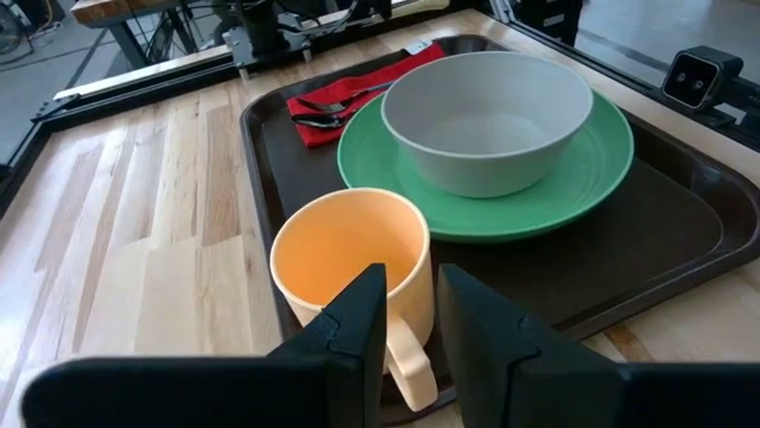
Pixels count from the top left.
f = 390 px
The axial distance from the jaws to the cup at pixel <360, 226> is 5 inches.
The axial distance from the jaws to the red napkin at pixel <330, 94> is 17 inches.
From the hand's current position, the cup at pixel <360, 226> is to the left.
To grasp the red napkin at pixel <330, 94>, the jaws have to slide left.
